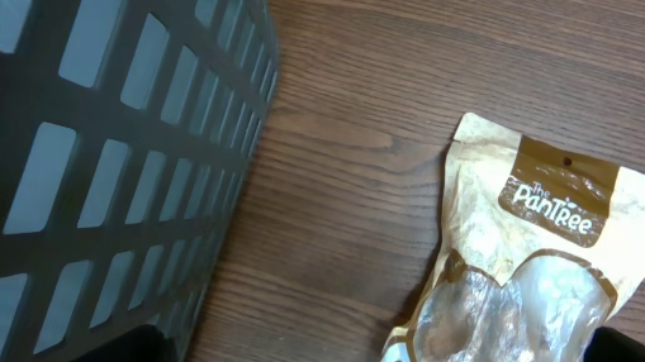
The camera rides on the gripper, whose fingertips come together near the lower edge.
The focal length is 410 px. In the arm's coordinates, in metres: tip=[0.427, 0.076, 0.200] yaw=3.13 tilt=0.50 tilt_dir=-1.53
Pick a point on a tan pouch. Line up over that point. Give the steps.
Tan pouch: at (559, 220)
Spot straight below the gripper: (374, 265)
Error right in the image ~ 0.125 m
Error up in the image ~ 0.033 m
Image right, in the arm's axes = (cos(yaw), sin(yaw)) = (cos(3.13), sin(3.13)) = (-1.000, 0.012)
Image up, in the arm's axes = (-sin(yaw), cos(yaw)) = (-0.012, -1.000)
Move = error right * image right + error up * image up = 0.125 * (-1.000, 0.012) + 0.033 * (-0.012, -1.000) = (-0.125, -0.032) m
Target = tip + move = (0.427, 0.076) + (-0.125, -0.032) = (0.302, 0.044) m
Distance to move = sqrt((-0.125)**2 + (-0.032)**2) = 0.129 m
Lined up before moving (within 0.02 m)? 0.129 >= 0.02, so no
